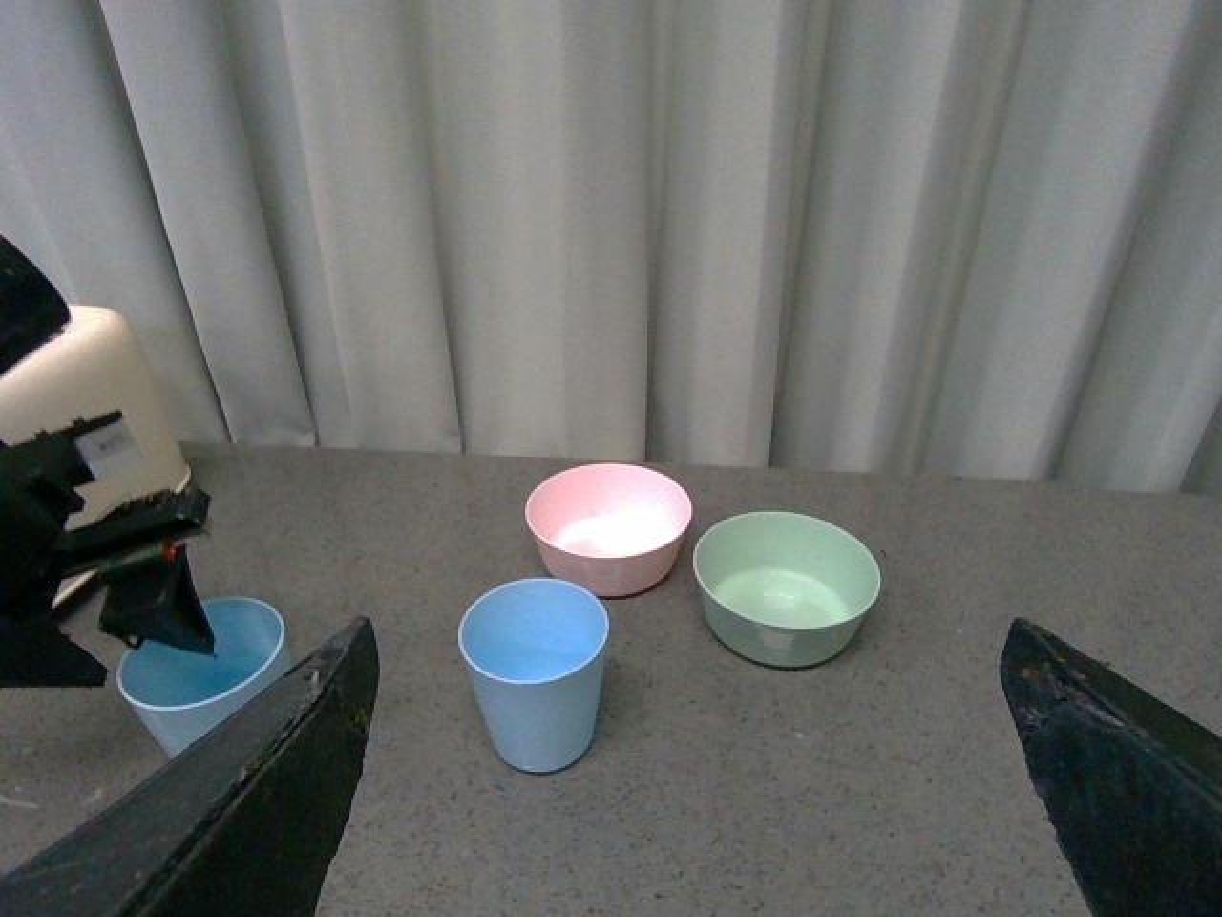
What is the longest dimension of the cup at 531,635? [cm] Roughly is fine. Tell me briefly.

It comes to about 10 centimetres.

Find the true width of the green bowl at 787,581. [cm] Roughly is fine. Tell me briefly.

I'd estimate 11 centimetres.

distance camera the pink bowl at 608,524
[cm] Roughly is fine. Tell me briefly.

Depth: 60 centimetres.

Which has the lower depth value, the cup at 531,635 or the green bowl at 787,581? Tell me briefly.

Closer: the cup

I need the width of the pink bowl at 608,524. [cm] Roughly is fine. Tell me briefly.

Around 11 centimetres across.

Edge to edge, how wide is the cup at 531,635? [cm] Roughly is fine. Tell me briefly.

I'd estimate 6 centimetres.

